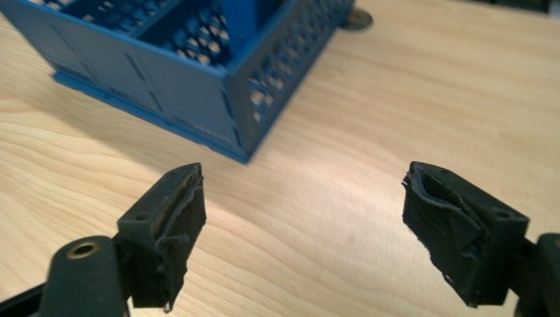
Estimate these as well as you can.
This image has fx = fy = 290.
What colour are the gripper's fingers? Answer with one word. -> Black
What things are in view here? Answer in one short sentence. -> There is a plastic basket with holes in it, a pale wood-grain surface, two gripper fingers and a small dark round object.
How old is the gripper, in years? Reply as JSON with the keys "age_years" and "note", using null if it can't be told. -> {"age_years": null, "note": "The photo does not show how old the gripper is."}
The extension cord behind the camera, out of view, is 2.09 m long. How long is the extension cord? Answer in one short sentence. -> The extension cord is 2.09 m long.
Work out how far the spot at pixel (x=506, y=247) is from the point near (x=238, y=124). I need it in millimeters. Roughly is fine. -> 160
